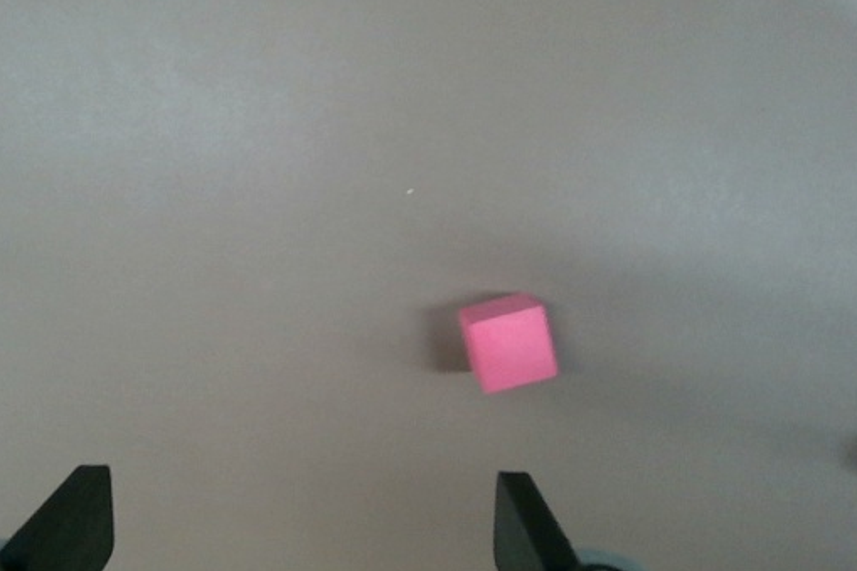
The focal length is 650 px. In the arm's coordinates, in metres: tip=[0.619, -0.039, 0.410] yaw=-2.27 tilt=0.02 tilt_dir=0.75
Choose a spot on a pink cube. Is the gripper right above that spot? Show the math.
Pink cube: pixel (505, 330)
Spot straight below the gripper: (346, 292)
Error right in the image ≈ 0.128 m
Error up in the image ≈ -0.026 m
Image right, in the arm's axes = (cos(yaw), sin(yaw)) = (cos(-2.27), sin(-2.27)) = (-0.644, -0.765)
Image up, in the arm's axes = (-sin(yaw), cos(yaw)) = (0.765, -0.644)
Move = error right * image right + error up * image up = 0.128 * (-0.644, -0.765) + (-0.026) * (0.765, -0.644) = (-0.102, -0.081) m
New position = tip + move = (0.619, -0.039) + (-0.102, -0.081) = (0.517, -0.120) m
Length of the move = sqrt((-0.102)^2 + (-0.081)^2) = 0.130 m
Lined up (within 0.02 m)? 0.130 >= 0.02, so no
